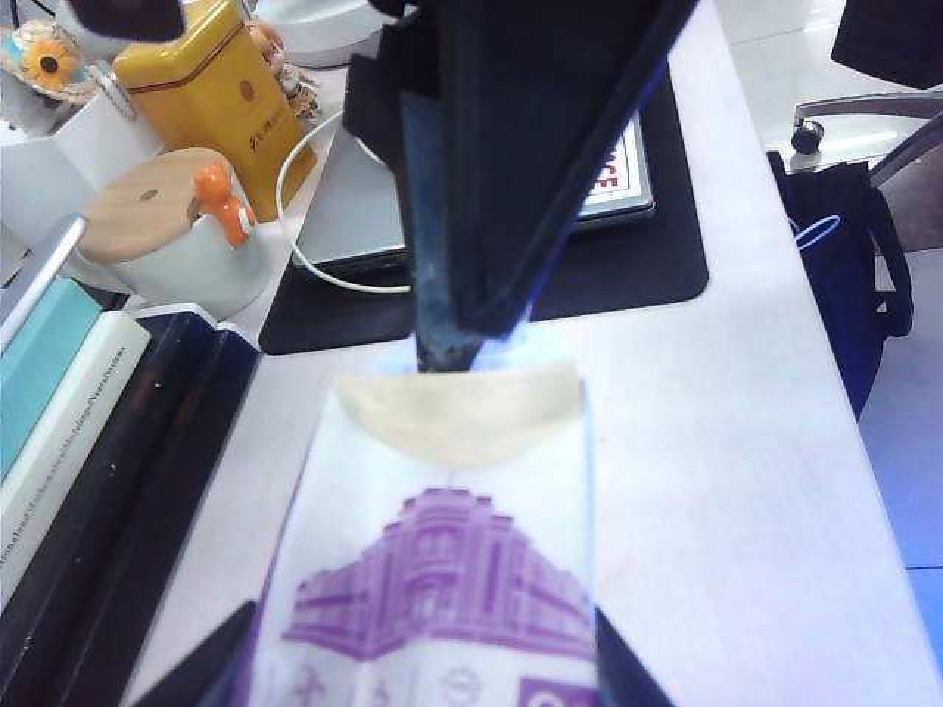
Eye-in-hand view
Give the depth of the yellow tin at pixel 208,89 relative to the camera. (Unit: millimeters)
Approximately 444 millimeters
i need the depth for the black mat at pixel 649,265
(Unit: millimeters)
Approximately 368 millimeters
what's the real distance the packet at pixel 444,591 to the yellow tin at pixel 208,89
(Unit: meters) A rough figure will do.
Approximately 0.45 meters
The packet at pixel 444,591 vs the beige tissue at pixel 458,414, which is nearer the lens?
The packet
